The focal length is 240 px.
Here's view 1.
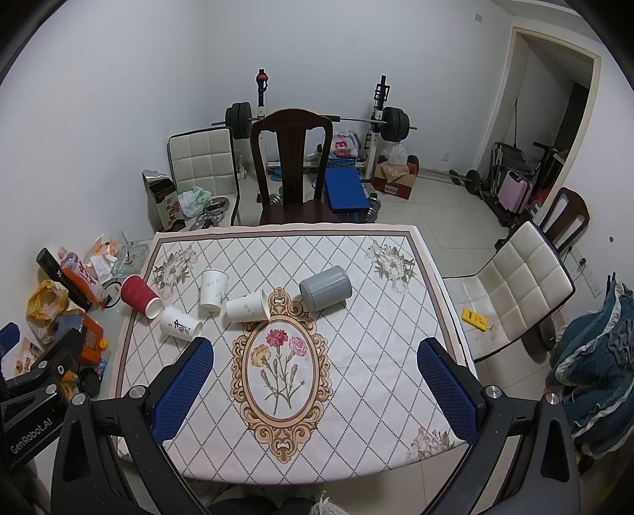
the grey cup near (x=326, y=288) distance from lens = 538 millimetres
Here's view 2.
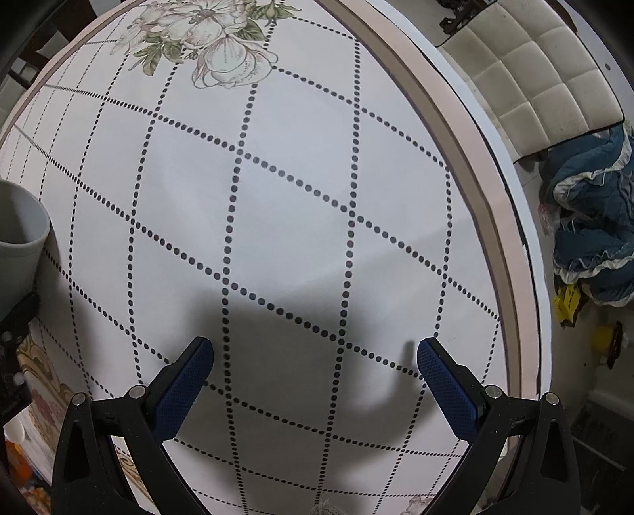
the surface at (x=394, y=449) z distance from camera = 128 millimetres
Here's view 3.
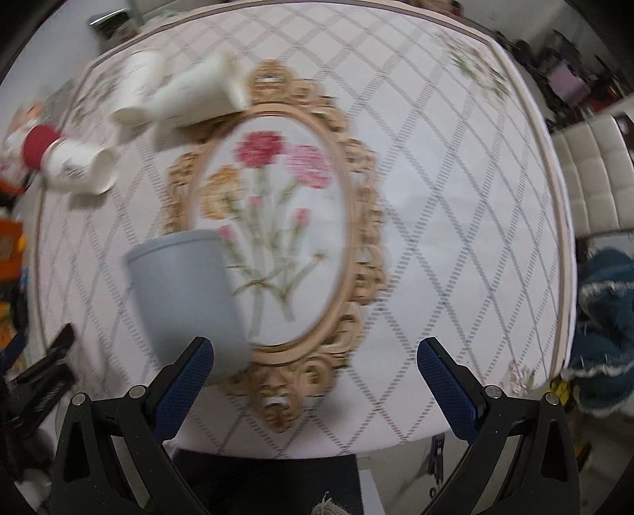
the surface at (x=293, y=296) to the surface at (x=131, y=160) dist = 251 millimetres
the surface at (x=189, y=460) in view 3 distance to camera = 202 millimetres
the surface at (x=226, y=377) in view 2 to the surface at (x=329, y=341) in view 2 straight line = 56 millimetres
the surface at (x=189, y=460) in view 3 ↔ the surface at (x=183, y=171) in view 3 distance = 339 millimetres
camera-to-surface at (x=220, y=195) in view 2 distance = 105 millimetres
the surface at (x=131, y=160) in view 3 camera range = 206 millimetres
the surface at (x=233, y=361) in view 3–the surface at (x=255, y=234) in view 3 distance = 109 millimetres
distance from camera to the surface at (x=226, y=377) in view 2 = 112 millimetres
